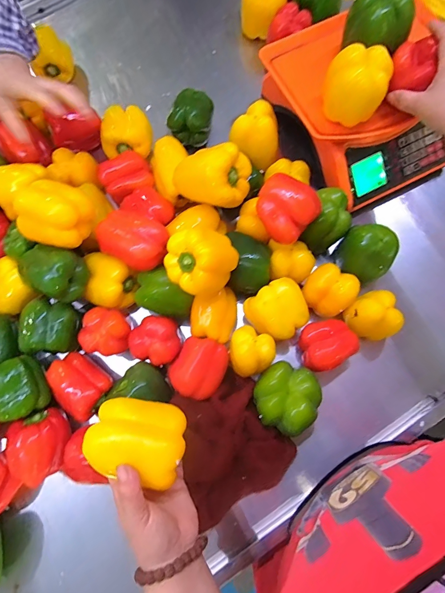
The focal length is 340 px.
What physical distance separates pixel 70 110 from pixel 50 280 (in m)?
0.22

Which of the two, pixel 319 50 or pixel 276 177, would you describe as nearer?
pixel 276 177

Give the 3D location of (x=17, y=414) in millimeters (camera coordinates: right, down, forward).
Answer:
(-282, 162, 465)

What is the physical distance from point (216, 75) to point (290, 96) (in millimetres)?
252

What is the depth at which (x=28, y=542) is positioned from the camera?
0.54m

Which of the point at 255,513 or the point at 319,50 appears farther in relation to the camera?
the point at 255,513

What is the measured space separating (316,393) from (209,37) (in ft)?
2.42

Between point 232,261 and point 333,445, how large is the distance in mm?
485

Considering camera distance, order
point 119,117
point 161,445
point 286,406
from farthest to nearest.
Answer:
point 119,117 → point 286,406 → point 161,445

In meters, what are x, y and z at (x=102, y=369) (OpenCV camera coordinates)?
(-0.183, 0.111, 0.515)

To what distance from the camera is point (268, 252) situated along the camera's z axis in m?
0.52

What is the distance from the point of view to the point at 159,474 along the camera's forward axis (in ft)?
1.07

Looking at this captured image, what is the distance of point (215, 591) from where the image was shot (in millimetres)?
337

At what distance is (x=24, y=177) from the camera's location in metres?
0.48

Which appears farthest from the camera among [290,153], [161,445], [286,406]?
[290,153]

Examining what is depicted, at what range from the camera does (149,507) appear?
0.33 m

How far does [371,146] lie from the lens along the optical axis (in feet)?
1.83

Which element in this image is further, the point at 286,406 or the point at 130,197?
the point at 130,197

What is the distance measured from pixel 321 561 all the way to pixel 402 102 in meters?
0.54

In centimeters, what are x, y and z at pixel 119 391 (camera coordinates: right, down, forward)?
(-14.5, 13.4, 47.7)

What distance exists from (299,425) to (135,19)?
2.855 feet

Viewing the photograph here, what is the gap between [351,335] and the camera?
49.2 cm

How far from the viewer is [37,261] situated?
0.47 metres
